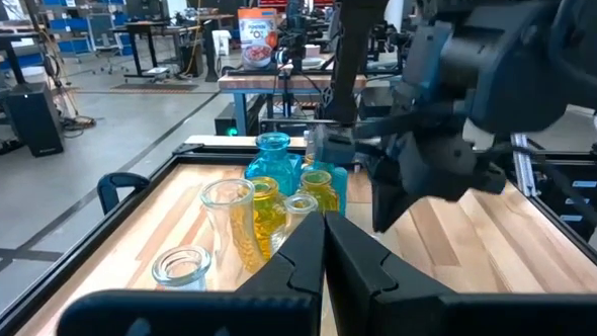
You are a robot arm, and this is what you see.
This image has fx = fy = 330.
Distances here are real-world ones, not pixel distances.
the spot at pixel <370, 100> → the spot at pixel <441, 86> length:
193.1 centimetres
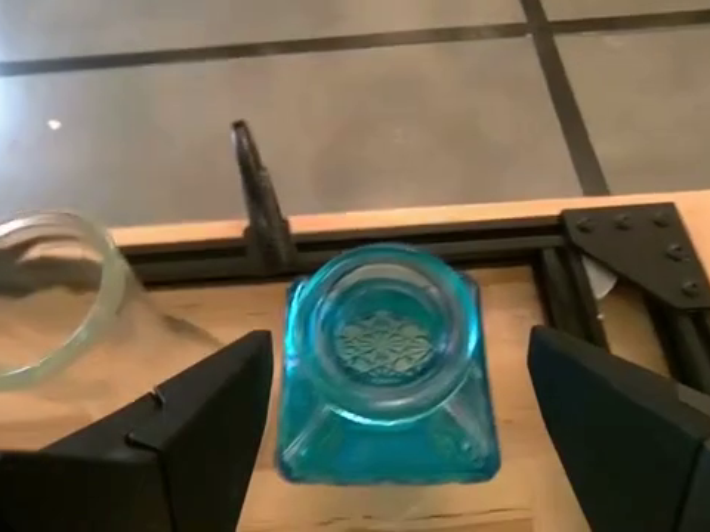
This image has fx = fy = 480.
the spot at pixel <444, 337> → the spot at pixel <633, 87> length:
175.7 centimetres
